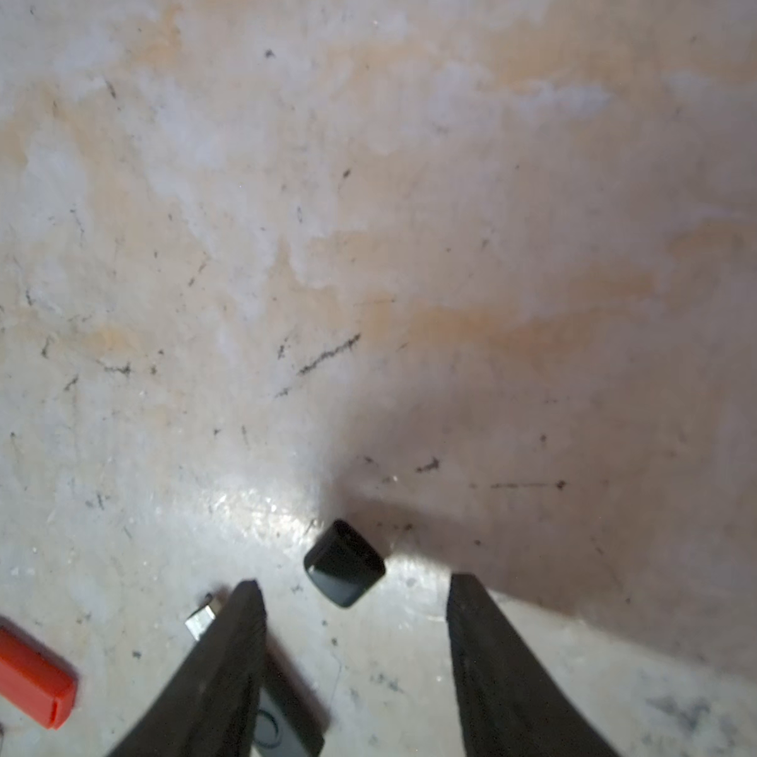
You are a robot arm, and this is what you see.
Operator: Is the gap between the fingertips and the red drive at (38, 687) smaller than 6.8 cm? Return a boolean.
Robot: false
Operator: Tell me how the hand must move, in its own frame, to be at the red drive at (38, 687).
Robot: left: 11.1 cm, down: 7.1 cm, forward: 2.4 cm
